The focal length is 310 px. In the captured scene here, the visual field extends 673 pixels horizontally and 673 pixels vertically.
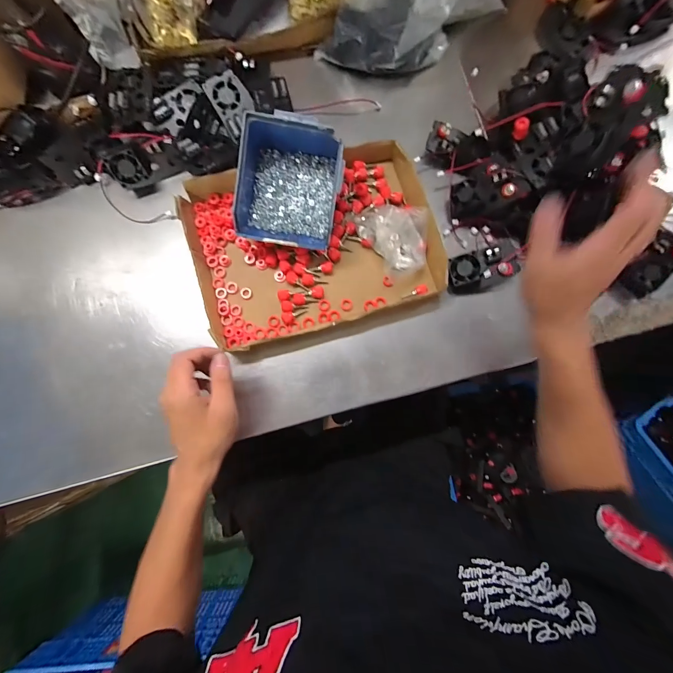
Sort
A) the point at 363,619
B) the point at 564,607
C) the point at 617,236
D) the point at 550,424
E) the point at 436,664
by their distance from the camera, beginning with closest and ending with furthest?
the point at 564,607 < the point at 617,236 < the point at 550,424 < the point at 436,664 < the point at 363,619

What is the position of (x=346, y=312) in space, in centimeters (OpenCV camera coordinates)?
(1.4, -3.4, 43.8)

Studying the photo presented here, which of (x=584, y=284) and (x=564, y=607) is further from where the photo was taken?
(x=584, y=284)

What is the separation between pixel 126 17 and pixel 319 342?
0.53 m

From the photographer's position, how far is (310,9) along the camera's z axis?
0.46m

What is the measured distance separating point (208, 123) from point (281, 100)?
0.11m

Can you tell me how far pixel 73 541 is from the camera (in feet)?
3.46

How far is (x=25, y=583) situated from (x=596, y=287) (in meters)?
1.78

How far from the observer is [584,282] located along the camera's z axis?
0.29 metres

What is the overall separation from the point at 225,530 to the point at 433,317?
0.55 metres

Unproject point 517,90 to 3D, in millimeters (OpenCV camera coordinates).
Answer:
(241, -328, 414)

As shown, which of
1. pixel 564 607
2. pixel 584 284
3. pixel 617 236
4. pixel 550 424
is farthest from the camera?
pixel 550 424

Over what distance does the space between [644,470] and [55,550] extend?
1.89m

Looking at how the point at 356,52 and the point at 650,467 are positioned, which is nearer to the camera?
the point at 356,52

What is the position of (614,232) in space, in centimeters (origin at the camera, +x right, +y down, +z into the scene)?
(24.1, -9.0, 27.0)

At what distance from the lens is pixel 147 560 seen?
0.33 meters

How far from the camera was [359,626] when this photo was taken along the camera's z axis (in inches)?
18.34

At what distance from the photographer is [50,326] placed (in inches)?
16.73

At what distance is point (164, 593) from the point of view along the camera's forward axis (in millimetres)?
316

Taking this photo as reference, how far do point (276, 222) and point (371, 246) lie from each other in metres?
0.14

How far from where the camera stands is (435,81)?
1.801 ft

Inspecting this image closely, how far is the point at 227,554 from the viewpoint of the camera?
1165 mm
